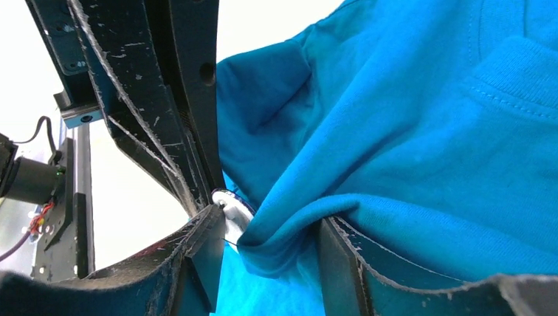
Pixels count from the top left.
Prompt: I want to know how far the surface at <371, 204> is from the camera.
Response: 11.8 cm

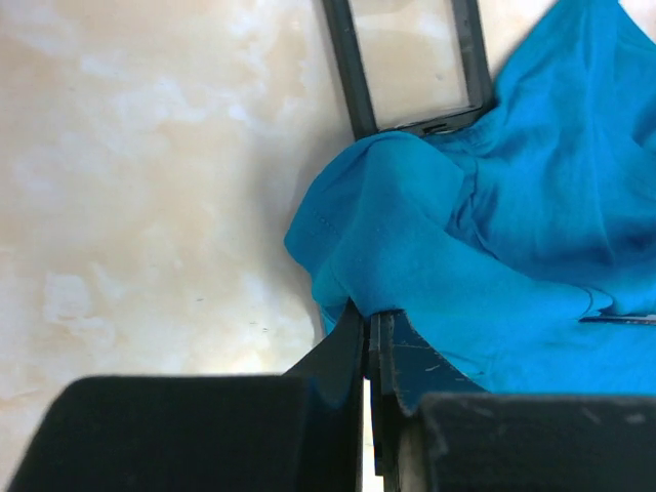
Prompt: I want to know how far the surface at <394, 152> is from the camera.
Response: 16.4 cm

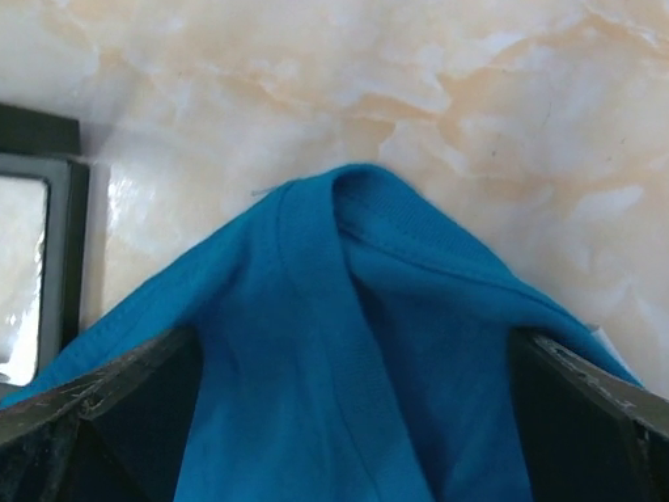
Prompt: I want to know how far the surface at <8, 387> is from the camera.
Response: 16.5 cm

